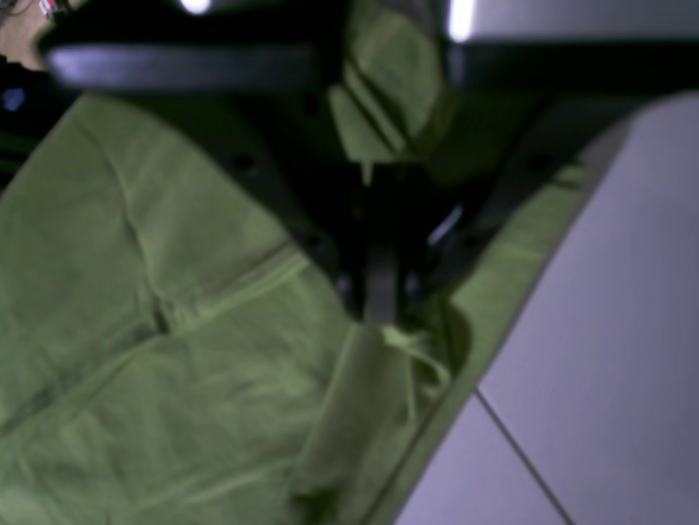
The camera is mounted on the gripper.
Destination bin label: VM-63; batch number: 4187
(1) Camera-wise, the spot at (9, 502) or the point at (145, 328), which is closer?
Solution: The point at (145, 328) is nearer.
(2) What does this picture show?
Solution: A dark two-fingered gripper is reaching down to a wrinkled green cloth lying on a pale surface.
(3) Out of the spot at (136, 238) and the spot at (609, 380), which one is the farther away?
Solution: I'd go with the spot at (136, 238).
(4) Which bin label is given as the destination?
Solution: The destination bin label is VM-63.
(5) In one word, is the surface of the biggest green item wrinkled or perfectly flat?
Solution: Wrinkled
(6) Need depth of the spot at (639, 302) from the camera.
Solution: Depth: 10.0 centimetres.
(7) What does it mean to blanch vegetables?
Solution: Boil briefly, then chill in ice water
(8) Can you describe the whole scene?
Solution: A large piece of green fabric with folds and seam-like lines covers much of the view, with a dark gripper over it. To the right is a pale greyish surface with a thin dark line running across it. A dark area with a small blue spot is at the left edge.
